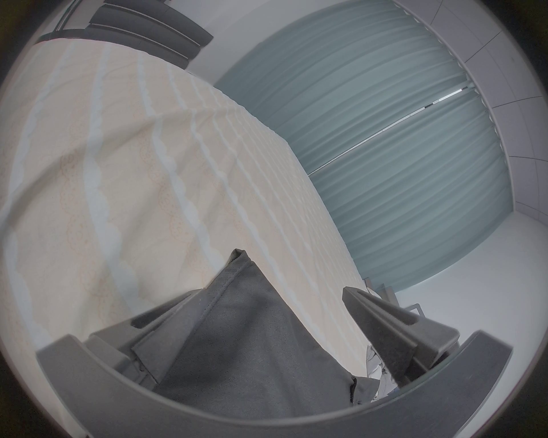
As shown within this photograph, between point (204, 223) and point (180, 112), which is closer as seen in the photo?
point (204, 223)

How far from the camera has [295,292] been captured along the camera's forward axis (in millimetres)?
208

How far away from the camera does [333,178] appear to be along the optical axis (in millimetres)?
1283

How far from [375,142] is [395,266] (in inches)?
50.46

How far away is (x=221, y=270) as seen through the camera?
0.13m

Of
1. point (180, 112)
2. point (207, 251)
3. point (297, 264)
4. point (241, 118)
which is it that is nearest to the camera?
point (207, 251)

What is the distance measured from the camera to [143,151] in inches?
4.20

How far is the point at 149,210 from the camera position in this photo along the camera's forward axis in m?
0.10

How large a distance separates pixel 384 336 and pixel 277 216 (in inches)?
9.76

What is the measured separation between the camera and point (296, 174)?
676 millimetres

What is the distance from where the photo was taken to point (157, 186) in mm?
110

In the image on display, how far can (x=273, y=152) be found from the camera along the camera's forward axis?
1.703ft

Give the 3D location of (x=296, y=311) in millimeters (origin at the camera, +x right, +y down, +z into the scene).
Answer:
(33, 132, 186)

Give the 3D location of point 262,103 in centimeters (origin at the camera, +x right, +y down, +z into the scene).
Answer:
(-10.8, -119.7, 130.7)

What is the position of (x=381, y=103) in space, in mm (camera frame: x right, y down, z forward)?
(978, -1034, 924)

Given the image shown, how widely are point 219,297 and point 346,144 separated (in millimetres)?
1456

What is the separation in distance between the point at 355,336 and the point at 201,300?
506mm

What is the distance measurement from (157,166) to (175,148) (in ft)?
0.14

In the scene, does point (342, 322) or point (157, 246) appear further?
point (342, 322)

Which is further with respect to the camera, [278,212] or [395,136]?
[395,136]

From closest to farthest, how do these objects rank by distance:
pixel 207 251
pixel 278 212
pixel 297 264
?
1. pixel 207 251
2. pixel 297 264
3. pixel 278 212

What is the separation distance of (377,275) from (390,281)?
19.5cm

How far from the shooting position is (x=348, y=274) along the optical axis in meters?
0.65
